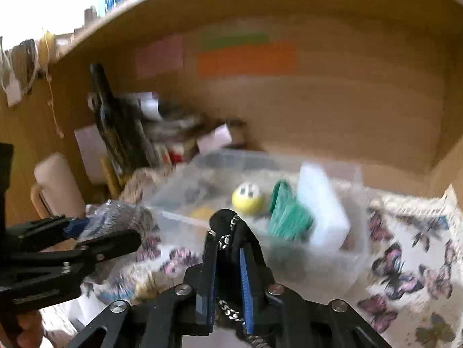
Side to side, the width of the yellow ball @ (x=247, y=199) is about 4.6 centimeters.
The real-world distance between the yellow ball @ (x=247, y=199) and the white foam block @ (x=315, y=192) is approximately 10.5 centimeters.
